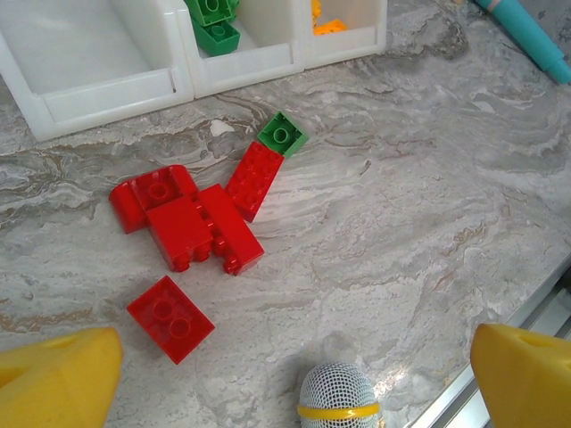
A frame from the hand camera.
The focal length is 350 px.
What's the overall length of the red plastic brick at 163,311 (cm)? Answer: Approximately 4.7 centimeters.
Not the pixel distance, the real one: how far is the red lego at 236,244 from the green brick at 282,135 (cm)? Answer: Somewhere around 12.3 centimeters.
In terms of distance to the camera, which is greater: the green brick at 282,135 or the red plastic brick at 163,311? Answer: The green brick is deeper.
